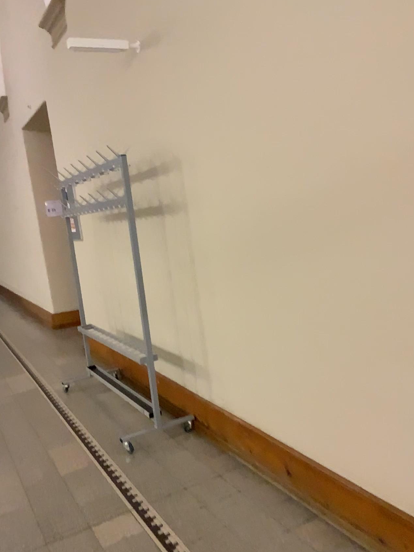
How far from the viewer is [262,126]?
224cm

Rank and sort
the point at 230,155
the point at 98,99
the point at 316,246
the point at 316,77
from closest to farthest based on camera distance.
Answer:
1. the point at 316,77
2. the point at 316,246
3. the point at 230,155
4. the point at 98,99

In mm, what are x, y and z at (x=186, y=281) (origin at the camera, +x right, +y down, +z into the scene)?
(-126, 31, 3208)

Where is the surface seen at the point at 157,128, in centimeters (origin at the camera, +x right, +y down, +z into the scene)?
(-30, -89, 318)

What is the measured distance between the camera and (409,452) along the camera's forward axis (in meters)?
1.81

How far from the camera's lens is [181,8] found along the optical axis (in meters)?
2.68

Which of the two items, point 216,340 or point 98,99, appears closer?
point 216,340

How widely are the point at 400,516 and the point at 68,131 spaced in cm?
415

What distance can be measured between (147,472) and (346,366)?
137 centimetres

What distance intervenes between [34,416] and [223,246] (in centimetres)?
213

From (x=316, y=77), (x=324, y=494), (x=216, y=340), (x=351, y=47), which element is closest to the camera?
(x=351, y=47)

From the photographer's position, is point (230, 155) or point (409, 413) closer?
point (409, 413)

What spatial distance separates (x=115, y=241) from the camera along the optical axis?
434cm

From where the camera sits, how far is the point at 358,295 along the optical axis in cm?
191

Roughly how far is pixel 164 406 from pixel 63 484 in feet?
3.05

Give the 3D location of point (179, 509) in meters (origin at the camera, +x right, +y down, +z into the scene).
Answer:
(-0.13, 1.09, 2.43)

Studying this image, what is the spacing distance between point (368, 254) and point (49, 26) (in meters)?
4.01

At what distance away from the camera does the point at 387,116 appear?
1.65m

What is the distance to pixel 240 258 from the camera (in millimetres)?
2593

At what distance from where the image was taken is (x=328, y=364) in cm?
213

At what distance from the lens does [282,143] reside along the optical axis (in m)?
2.14

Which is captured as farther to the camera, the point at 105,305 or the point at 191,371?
the point at 105,305

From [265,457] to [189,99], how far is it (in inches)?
74.6
